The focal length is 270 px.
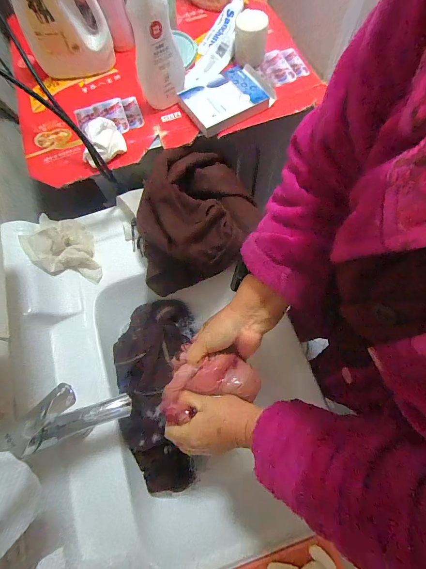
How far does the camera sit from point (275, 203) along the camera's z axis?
32.0 cm

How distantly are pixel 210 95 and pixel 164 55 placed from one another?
0.107 metres

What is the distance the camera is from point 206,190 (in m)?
0.545

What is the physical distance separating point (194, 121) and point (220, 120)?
63mm

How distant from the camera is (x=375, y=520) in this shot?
20.7cm

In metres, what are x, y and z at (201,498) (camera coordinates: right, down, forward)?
(-0.021, 0.386, 0.490)

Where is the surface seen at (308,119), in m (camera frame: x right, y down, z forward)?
(0.102, -0.175, 0.290)

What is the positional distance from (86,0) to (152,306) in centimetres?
62.2

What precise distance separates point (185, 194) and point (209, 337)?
0.295m

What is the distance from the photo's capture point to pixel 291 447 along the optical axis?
27.1 centimetres

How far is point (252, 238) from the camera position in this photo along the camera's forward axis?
330 millimetres

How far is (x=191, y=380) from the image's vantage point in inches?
13.97

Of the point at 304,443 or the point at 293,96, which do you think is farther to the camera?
the point at 293,96

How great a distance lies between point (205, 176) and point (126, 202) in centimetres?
17.2

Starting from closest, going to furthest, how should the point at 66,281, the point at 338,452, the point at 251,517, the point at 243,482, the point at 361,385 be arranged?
1. the point at 338,452
2. the point at 361,385
3. the point at 251,517
4. the point at 243,482
5. the point at 66,281

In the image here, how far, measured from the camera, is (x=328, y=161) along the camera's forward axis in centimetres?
26.0

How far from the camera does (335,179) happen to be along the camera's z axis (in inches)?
10.23

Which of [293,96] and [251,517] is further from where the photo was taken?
[293,96]

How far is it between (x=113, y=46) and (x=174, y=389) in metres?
0.770

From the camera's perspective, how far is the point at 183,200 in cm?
51.1

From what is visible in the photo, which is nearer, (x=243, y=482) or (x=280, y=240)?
(x=280, y=240)

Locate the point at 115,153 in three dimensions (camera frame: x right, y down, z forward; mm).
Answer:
(-192, -256, 533)

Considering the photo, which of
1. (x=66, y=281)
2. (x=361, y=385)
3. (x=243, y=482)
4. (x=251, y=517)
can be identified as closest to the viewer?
(x=361, y=385)
